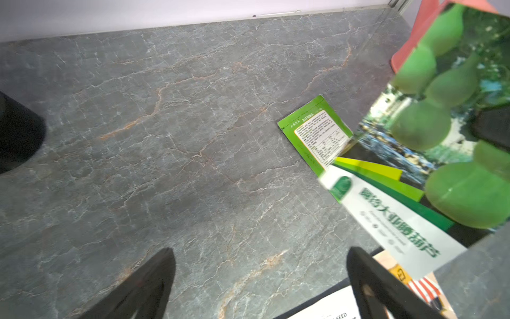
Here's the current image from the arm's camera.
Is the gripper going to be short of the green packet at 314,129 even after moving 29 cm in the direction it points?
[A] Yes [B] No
[B] No
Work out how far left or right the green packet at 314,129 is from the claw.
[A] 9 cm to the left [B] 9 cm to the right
[B] 9 cm to the right
